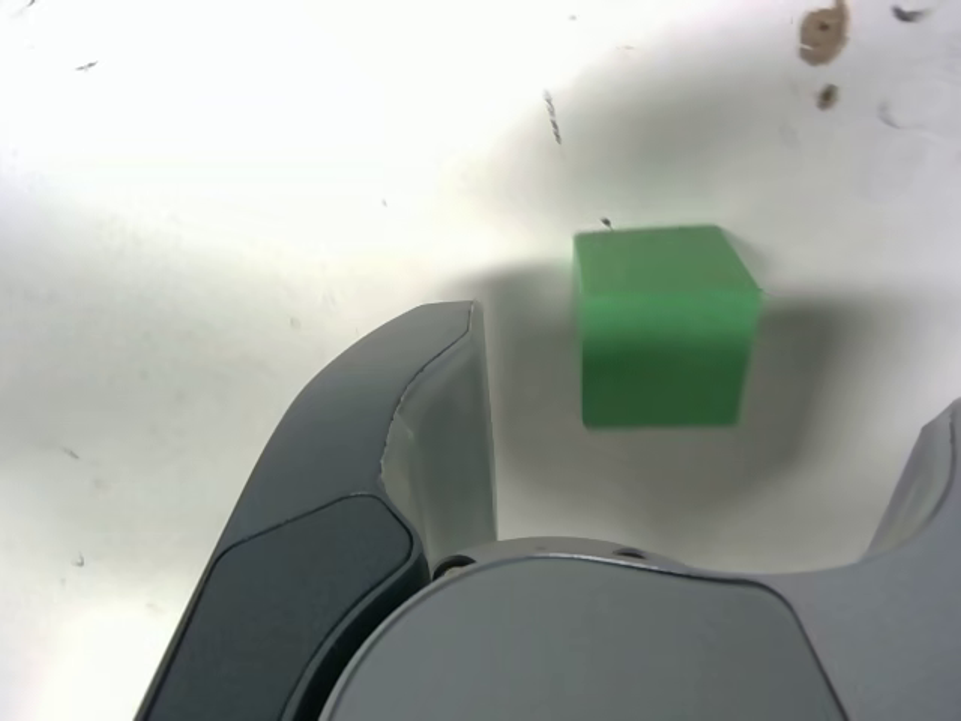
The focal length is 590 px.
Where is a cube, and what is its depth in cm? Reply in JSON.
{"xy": [664, 320], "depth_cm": 13.4}
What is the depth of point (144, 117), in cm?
15.7
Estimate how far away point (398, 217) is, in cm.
16.6
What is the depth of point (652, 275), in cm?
13.9
